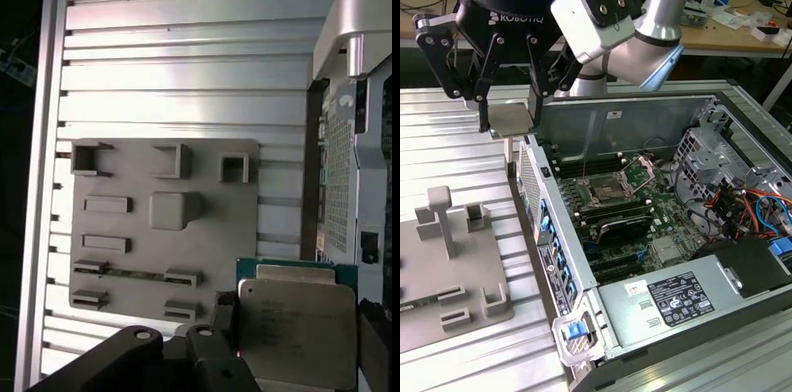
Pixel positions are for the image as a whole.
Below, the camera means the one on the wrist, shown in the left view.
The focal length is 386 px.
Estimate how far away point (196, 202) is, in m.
0.382
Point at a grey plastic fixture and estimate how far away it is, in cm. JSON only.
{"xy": [160, 217], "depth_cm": 29.3}
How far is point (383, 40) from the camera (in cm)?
23.9
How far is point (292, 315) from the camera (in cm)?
15.3
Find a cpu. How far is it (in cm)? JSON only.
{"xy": [291, 309], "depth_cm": 15.4}
